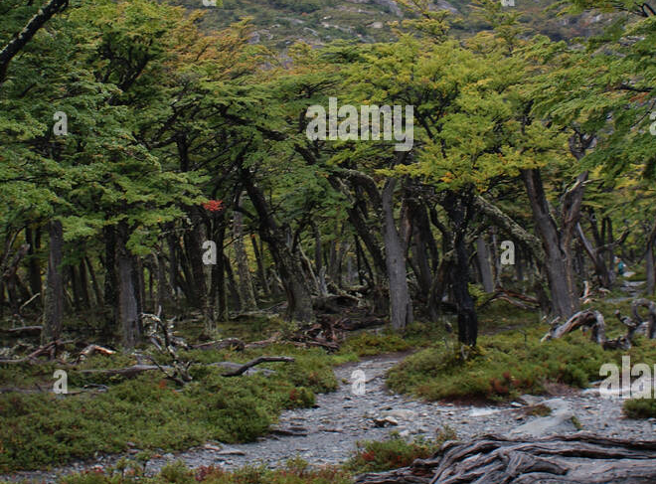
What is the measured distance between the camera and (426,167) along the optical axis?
1884cm

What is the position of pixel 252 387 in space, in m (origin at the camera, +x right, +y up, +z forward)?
(-1.76, -3.39, 17.27)

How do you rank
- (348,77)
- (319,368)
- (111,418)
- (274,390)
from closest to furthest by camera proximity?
1. (111,418)
2. (274,390)
3. (319,368)
4. (348,77)

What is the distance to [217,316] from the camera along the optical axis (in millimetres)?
35582

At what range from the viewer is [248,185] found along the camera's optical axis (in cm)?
2791

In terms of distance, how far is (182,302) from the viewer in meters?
47.4

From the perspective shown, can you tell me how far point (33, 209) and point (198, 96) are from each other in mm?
9178

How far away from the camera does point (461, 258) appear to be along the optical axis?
1872 cm

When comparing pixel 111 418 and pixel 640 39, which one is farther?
pixel 111 418

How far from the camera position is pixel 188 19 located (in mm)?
26172

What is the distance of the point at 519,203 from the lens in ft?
112

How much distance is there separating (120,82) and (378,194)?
10.9 m

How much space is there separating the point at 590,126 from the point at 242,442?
8647 millimetres

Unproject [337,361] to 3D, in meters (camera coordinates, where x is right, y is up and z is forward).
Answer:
(0.33, -3.75, 23.04)

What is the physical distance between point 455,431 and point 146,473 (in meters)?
5.30

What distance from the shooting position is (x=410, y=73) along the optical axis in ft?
68.7

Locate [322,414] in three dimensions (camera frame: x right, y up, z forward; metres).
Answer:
(-0.10, -3.79, 16.16)

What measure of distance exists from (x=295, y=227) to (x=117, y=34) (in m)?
22.0

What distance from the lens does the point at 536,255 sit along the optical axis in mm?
25907

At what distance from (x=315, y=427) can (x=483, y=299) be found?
18.7 meters

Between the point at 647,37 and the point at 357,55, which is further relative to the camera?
the point at 357,55

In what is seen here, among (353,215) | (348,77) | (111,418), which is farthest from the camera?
(353,215)
